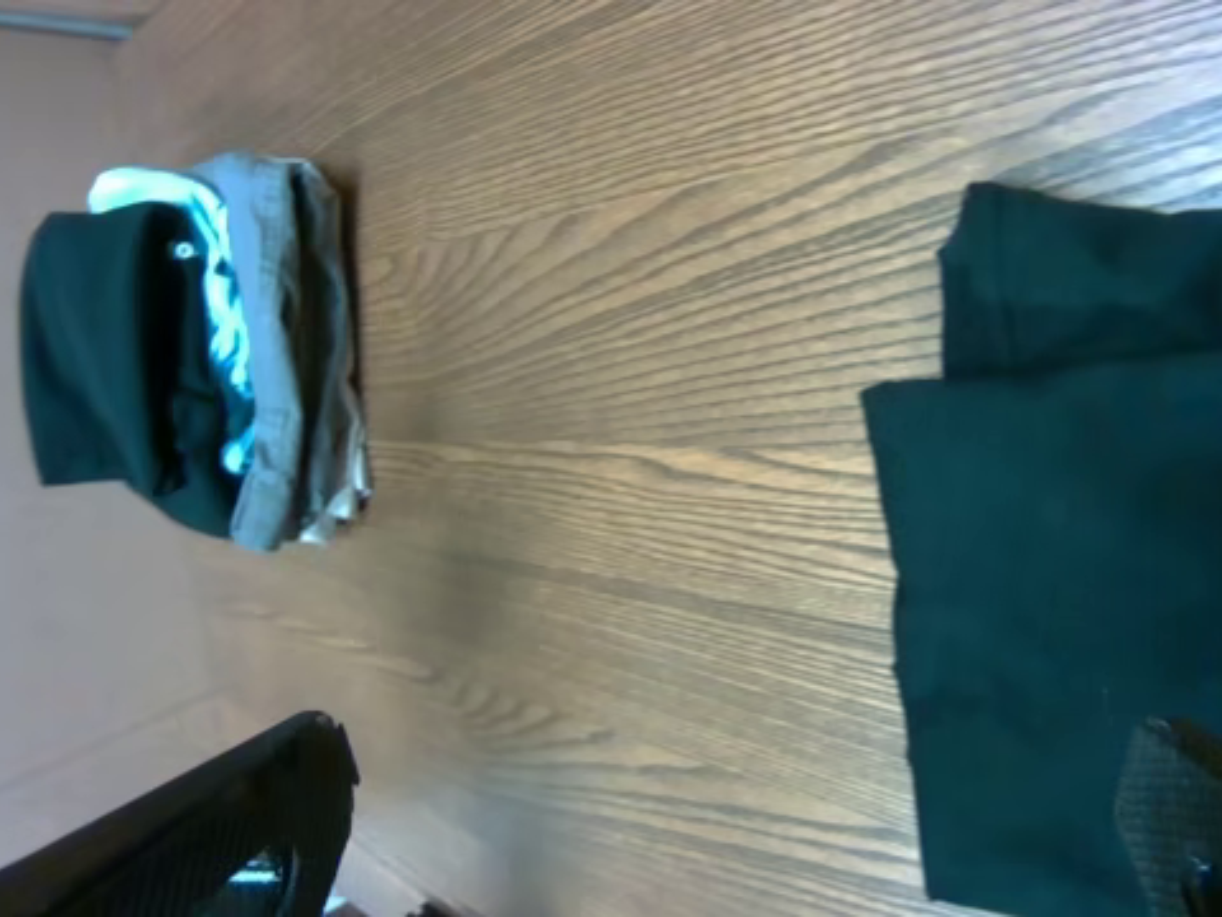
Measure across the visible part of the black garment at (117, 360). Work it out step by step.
True span ≈ 18.5 cm
Endpoints: (93, 216), (139, 492)
Span in the image = √((139 − 93)² + (492 − 216)²) = 280 px
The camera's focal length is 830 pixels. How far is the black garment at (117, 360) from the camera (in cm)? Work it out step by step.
Distance = focal length × true span / span in the image = 830 × 18.5 / 280 = 54.8 cm
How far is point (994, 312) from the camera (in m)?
0.265
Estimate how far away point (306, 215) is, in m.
0.525
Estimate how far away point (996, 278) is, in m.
0.262
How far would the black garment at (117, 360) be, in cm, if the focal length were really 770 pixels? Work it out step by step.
Distance = focal length × true span / span in the image = 770 × 18.5 / 280 = 50.9 cm
